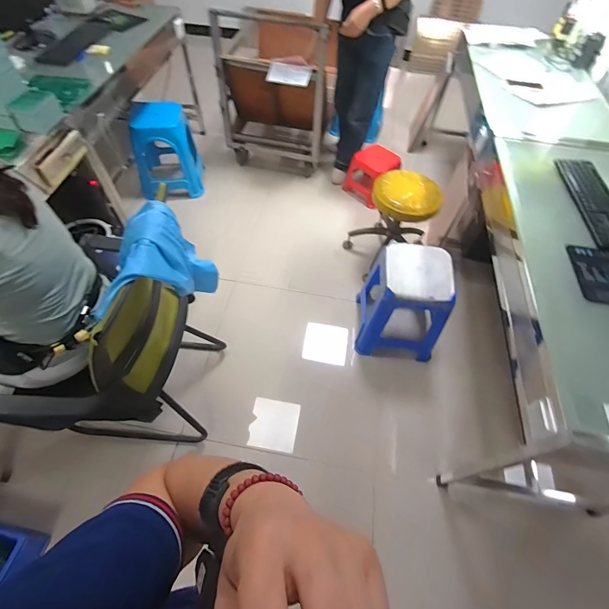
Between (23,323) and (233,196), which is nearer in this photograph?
(23,323)

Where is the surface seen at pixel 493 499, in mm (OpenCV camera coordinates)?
(708, 732, 1260)

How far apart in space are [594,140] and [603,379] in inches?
48.66

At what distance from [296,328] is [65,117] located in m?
1.29

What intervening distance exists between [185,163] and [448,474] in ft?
6.70

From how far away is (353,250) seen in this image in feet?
6.31

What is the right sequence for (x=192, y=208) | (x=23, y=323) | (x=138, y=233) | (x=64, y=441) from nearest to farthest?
(x=138, y=233), (x=23, y=323), (x=64, y=441), (x=192, y=208)

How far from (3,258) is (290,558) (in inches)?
35.05

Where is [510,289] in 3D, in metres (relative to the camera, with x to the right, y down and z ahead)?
(0.641, -0.048, 1.044)

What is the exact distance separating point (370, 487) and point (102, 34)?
7.908ft

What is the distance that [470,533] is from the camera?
4.058 ft

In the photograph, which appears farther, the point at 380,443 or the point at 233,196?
the point at 233,196

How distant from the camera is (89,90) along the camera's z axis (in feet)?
4.38

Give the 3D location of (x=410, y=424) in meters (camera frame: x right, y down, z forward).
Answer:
(0.445, 0.505, 1.417)

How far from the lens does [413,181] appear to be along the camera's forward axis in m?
1.54

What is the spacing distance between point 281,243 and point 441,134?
1484mm

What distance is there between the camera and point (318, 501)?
146.0 cm

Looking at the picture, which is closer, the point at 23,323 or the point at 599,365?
the point at 23,323

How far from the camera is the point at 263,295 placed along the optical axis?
176.3 centimetres

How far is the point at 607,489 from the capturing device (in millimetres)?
1193

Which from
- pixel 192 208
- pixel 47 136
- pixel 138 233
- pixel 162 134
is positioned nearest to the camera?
pixel 138 233

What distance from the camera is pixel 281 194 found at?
6.931 feet

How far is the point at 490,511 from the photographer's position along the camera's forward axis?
1257 millimetres
